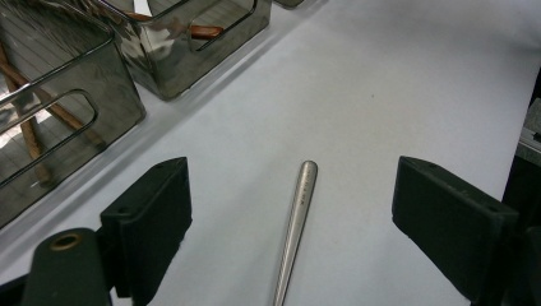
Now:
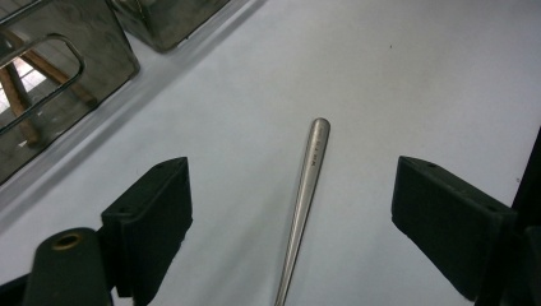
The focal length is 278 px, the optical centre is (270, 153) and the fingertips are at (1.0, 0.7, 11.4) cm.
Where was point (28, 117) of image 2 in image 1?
[43, 160]
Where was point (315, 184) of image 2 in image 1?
[304, 222]
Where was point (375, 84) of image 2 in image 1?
[359, 130]
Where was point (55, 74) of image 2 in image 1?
[70, 120]
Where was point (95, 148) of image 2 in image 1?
[100, 187]
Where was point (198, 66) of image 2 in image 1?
[198, 113]
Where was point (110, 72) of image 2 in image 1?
[119, 117]
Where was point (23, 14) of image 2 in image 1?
[55, 75]
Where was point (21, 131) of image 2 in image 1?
[35, 172]
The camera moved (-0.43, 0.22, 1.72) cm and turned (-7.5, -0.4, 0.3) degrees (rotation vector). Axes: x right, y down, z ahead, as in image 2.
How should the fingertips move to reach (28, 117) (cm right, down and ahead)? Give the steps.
In image 1: (43, 160)
Lens distortion: small
With the camera's turn undone = (43, 160) rotated by (7.5, 0.4, -0.3) degrees = (45, 125)
Parallax in x = 45 - 28 = 17 px
Pixels from centre = 45 - 270 = -225 px
Depth = (focal length · move right - pixels from centre · move ahead) / parallax = (278 · (-0.43) - (-225) · 1.72) / 17 = (-119.54 - (-387)) / 17 = 267.46 / 17 = 15.7 cm
Right of the camera = (x - centre x) · depth / focal length = (28 - 270) · 15.7 / 278 = -13.7 cm
Down from the camera = (y - centre y) · depth / focal length = (117 - 153) · 15.7 / 278 = -2.0 cm
Offset = (right, down, depth) - fingertips = (-13.7, -2.0, 15.7) - (1.0, 0.7, 11.4) = (-14.7, -2.7, 4.3) cm
If I closed now, would that point be between the fingertips? no
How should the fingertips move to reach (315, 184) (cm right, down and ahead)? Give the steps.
In image 1: (304, 222)
Lens distortion: small
With the camera's turn undone = (304, 222) rotated by (7.5, 0.4, -0.3) degrees = (305, 184)
Parallax in x = 305 - 315 = -10 px
Pixels from centre = 305 - 270 = 35 px
Depth = (focal length · move right - pixels from centre · move ahead) / parallax = (278 · (-0.43) - 35 · 1.72) / (-10) = (-119.54 - 60.2) / (-10) = -179.74 / (-10) = 18.0 cm
Right of the camera = (x - centre x) · depth / focal length = (315 - 270) · 18.0 / 278 = 2.9 cm
Down from the camera = (y - centre y) · depth / focal length = (184 - 153) · 18.0 / 278 = 2.0 cm
Offset = (right, down, depth) - fingertips = (2.9, 2.0, 18.0) - (1.0, 0.7, 11.4) = (1.9, 1.3, 6.6) cm
If I closed now, would that point be between the fingertips? no
